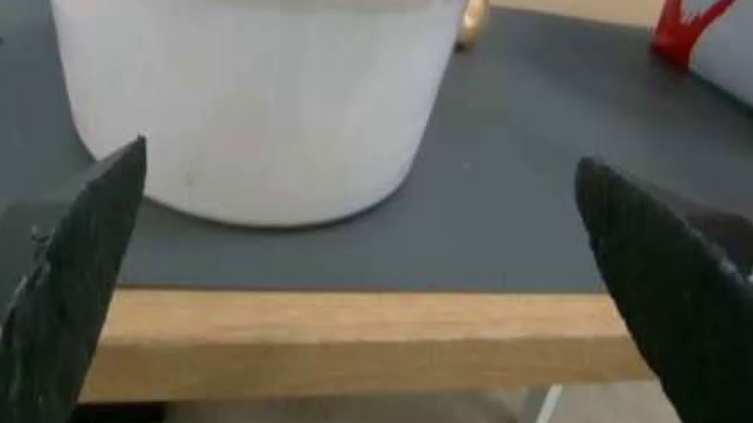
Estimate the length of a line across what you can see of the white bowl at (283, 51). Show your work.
Actual size ≈ 17.6 cm
Opposite edges: (52, 3), (439, 84)
Size in the image = √((439 - 52)² + (84 - 3)²) = 395 px
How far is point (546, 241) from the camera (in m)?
0.299
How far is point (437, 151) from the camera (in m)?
0.348
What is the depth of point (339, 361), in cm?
23.8
